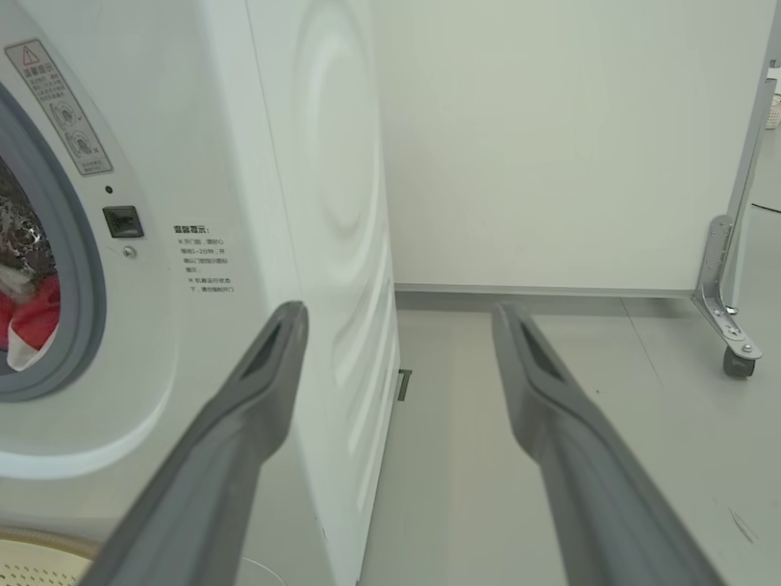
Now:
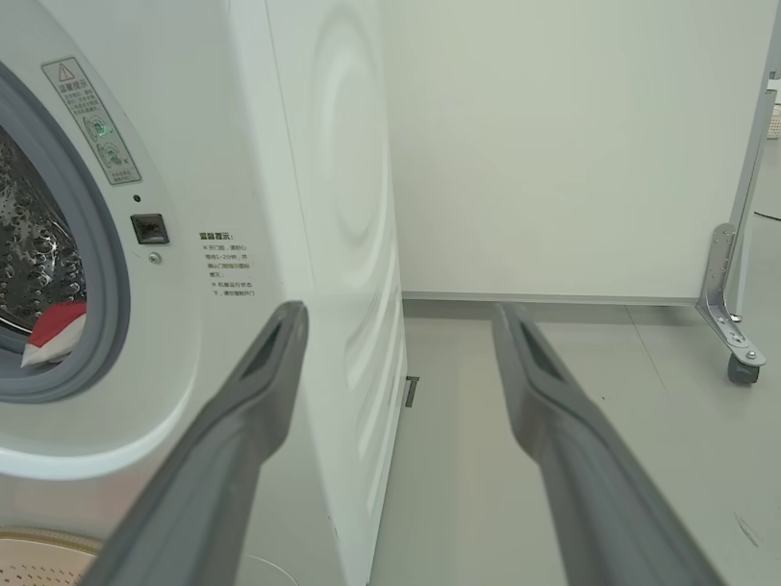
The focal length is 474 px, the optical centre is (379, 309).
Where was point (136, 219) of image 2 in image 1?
[108, 212]
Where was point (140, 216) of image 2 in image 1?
[113, 209]
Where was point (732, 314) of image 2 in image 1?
[728, 306]
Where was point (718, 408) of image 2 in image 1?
[714, 402]
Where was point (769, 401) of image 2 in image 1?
[766, 395]
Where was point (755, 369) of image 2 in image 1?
[751, 363]
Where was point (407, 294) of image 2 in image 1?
[399, 287]
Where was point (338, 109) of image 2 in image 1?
[324, 95]
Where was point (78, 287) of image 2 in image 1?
[56, 281]
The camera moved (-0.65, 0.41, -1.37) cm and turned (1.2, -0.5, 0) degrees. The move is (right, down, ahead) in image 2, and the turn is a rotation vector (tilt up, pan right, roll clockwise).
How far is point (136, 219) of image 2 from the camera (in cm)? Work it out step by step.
In image 1: (108, 212)
Lens distortion: small
Without the rotation = (108, 212) rotated by (-1.2, 0.5, 0) degrees = (115, 223)
Shift in x = 115 − 136 = -21 px
Pixels from centre = 115 − 379 = -264 px
Depth = (focal length × move right − pixels from centre × move ahead) / shift = (474 × (-0.65) − (-264) × (-1.37)) / (-21) = (-308.1 − 361.68) / (-21) = -669.78 / (-21) = 31.9 cm
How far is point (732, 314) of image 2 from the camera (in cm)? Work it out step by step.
In image 1: (728, 306)
Lens distortion: small
Without the rotation = (728, 306) rotated by (-1.2, 0.5, 0) degrees = (734, 316)
Shift in x = 734 − 732 = 2 px, too small to triangulate
Depth by eye ≈ 89.9 cm
